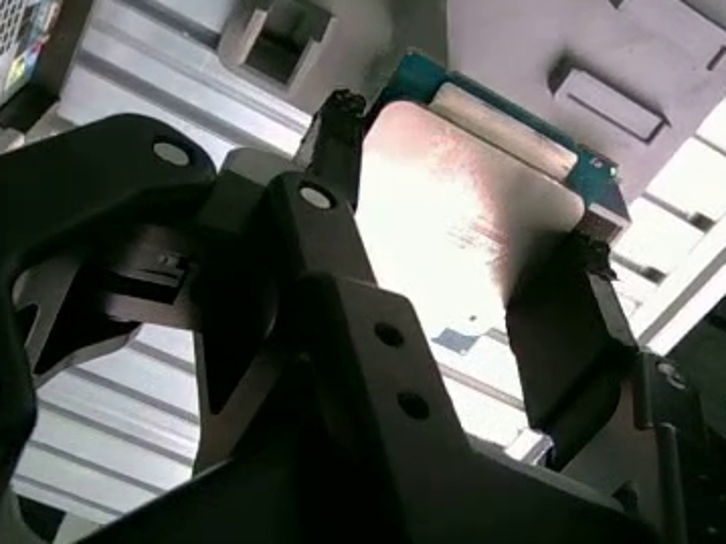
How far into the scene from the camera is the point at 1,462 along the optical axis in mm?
64

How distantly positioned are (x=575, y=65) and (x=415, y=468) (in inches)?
13.05

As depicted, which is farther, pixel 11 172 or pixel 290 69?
pixel 290 69

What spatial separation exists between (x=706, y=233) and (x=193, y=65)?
28.0 centimetres

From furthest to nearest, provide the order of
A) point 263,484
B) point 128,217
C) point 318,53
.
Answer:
point 318,53, point 128,217, point 263,484

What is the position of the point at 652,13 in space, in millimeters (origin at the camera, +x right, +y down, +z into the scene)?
(126, -113, 342)

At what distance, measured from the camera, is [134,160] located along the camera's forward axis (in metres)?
0.101

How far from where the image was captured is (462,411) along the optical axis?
0.508 meters

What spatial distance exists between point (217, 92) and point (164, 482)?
0.977 ft

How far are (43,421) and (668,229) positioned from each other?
40.9cm

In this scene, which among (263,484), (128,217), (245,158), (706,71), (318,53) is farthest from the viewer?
(706,71)

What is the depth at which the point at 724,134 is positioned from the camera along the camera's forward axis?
390 millimetres

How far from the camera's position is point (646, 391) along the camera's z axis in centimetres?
11.0

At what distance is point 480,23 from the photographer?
360mm

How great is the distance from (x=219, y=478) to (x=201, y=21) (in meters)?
0.338

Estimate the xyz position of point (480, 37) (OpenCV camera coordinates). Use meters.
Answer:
(0.054, -0.107, 0.364)

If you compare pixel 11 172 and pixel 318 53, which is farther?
pixel 318 53

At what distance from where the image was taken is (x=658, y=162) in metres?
0.394

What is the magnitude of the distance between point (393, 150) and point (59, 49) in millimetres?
282

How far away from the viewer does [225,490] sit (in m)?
0.071

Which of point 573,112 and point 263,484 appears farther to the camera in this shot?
point 573,112

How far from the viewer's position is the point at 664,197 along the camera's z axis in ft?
1.352

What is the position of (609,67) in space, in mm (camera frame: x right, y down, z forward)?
(115, -95, 367)
